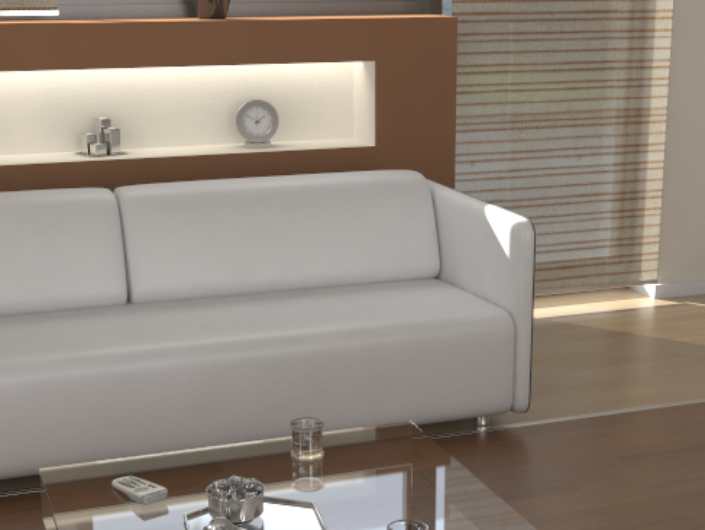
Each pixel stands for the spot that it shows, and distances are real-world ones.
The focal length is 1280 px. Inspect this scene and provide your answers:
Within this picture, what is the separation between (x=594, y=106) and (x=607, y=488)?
7.04ft

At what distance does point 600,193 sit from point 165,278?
2078 mm

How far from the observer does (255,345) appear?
11.8 feet

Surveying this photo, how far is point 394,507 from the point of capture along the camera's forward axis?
2648 mm

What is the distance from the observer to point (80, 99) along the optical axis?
470cm

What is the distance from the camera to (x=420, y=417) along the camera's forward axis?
379 cm

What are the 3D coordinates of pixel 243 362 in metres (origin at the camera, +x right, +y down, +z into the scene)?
(-0.30, 0.27, 3.57)

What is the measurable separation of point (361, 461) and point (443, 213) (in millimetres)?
1556

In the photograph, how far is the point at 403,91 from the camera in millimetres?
4836

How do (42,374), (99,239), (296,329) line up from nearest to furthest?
(42,374), (296,329), (99,239)

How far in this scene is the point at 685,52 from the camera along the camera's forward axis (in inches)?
209

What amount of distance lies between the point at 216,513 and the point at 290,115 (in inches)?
104

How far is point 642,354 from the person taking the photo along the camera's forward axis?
4721 mm

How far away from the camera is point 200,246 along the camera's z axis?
4073 mm

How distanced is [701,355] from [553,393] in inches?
29.0

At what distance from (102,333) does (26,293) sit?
15.2 inches

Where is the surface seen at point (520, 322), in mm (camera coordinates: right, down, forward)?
(504, 172, 3844)

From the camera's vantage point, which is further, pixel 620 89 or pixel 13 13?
pixel 620 89

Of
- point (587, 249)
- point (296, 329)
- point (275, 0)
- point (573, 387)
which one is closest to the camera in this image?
point (296, 329)

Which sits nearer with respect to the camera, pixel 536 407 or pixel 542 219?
pixel 536 407

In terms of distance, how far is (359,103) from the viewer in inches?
196

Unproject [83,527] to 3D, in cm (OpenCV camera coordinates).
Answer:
(-54, 53, 256)

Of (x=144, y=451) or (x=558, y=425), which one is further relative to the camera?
(x=558, y=425)
